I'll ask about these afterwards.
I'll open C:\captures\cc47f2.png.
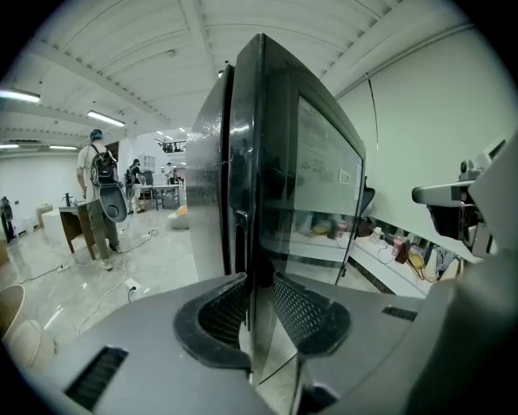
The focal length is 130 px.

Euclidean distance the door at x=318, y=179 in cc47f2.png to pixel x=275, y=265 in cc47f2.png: 9.9 cm
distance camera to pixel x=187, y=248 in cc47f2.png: 162.2 cm
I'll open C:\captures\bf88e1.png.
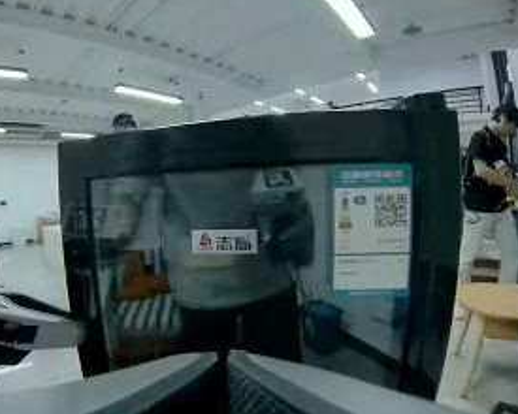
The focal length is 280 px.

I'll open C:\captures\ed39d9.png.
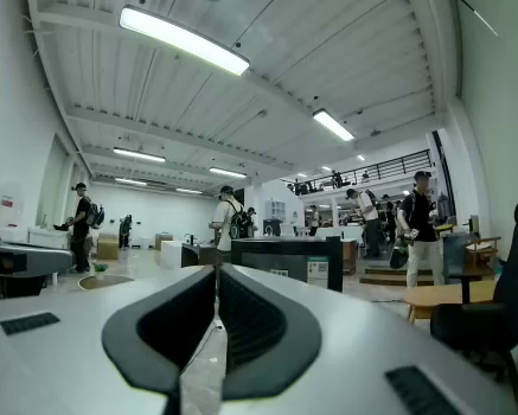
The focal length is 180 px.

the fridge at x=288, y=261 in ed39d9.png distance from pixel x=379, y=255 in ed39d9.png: 445.8 cm
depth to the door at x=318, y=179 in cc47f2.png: 12.7 cm
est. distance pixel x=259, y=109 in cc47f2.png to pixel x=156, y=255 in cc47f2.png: 203.1 cm
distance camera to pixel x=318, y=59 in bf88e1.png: 380.2 cm
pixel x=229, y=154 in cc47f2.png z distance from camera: 10.1 cm
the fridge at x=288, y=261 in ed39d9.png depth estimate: 61.4 cm
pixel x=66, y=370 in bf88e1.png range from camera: 146.0 cm
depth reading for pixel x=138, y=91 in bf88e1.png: 371.4 cm
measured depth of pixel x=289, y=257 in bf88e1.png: 23.8 cm
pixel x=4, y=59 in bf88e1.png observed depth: 253.7 cm
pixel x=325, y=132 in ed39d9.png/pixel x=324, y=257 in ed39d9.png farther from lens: Pixel x=325, y=132 in ed39d9.png
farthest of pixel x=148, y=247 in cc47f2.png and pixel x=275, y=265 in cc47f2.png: Pixel x=148, y=247 in cc47f2.png
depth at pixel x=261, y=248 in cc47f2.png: 9.3 cm
